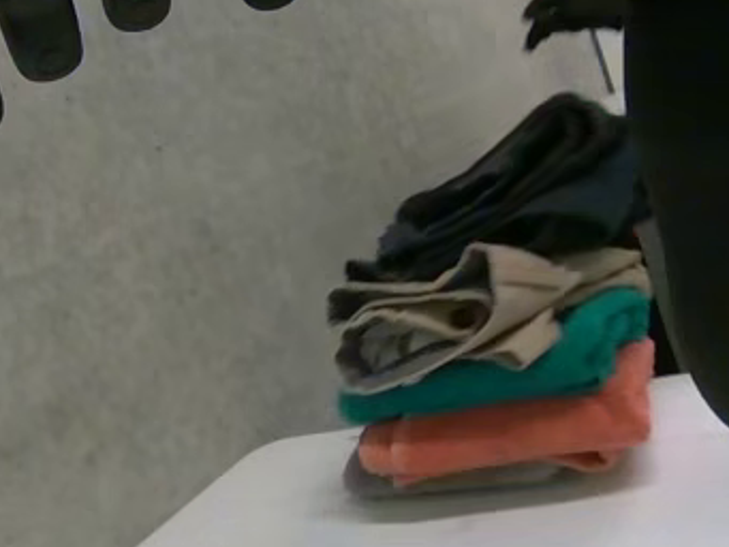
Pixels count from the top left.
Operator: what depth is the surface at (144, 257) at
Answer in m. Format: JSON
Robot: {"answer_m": 0.952}
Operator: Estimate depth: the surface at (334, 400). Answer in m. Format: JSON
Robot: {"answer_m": 1.192}
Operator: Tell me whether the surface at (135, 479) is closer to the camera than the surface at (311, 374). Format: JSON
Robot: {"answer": true}
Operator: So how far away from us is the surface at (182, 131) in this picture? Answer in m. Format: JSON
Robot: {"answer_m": 1.057}
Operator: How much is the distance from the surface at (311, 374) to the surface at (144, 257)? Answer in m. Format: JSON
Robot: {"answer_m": 0.319}
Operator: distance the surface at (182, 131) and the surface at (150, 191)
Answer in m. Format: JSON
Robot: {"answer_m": 0.111}
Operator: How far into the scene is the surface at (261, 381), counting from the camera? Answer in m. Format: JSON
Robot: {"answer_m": 1.074}
